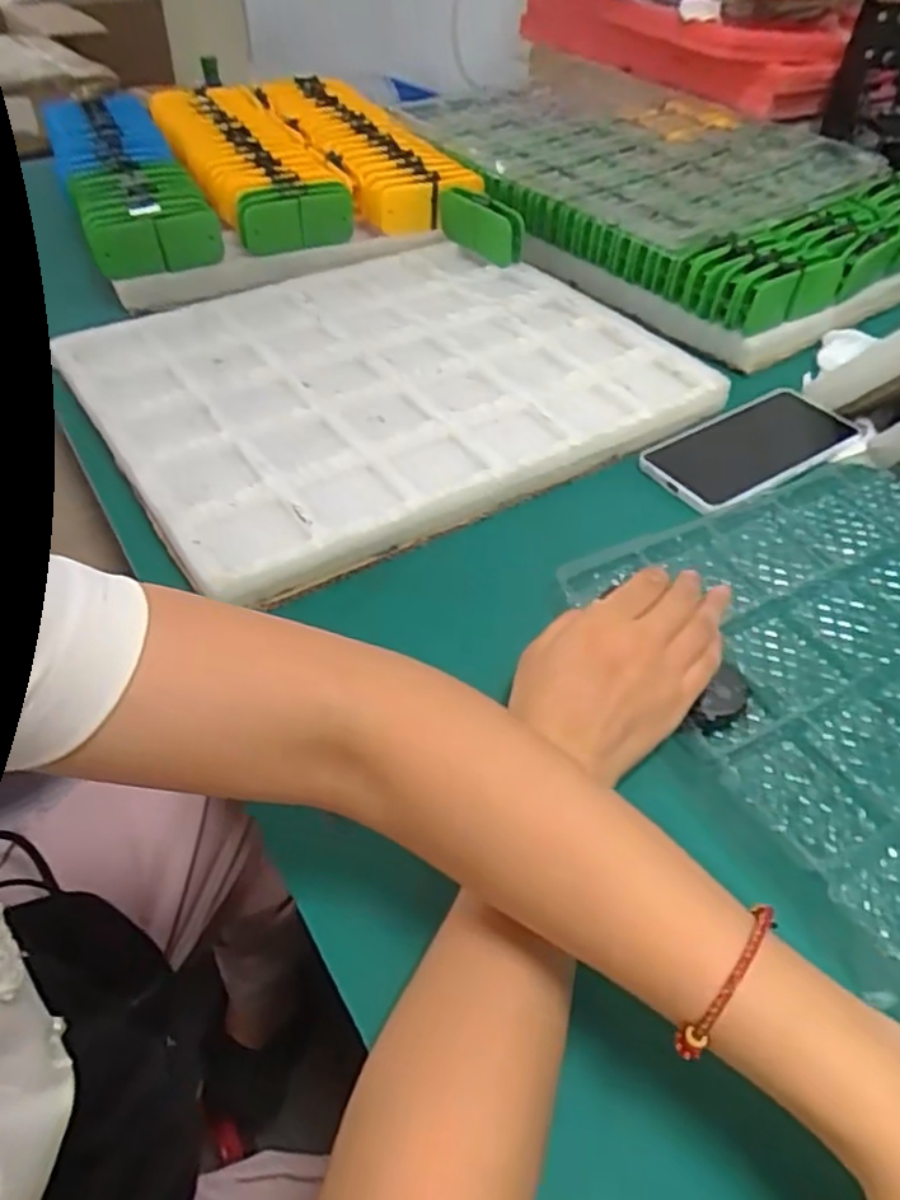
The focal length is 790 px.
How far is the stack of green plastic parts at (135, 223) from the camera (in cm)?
75.9
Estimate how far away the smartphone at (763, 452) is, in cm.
59.4
